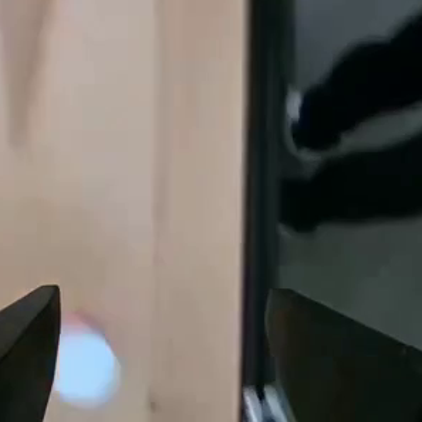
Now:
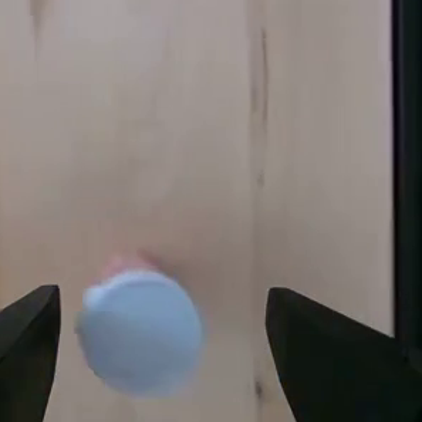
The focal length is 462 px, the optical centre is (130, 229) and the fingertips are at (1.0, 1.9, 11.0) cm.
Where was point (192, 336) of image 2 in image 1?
[112, 366]
